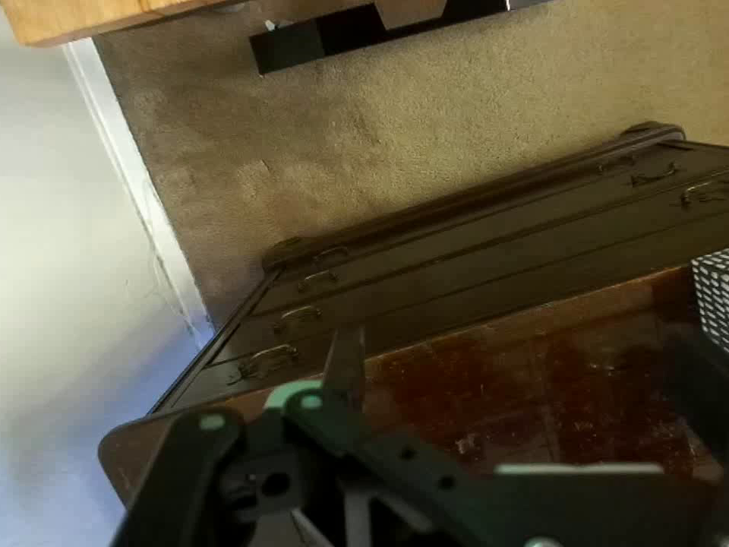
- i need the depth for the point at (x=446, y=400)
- Around 53.7 centimetres.
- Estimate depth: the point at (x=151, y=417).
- Around 57.0 centimetres.
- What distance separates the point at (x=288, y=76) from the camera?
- Around 122.0 centimetres.
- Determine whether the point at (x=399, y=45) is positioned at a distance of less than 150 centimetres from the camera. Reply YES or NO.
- YES.
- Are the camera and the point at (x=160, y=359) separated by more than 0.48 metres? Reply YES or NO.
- YES.
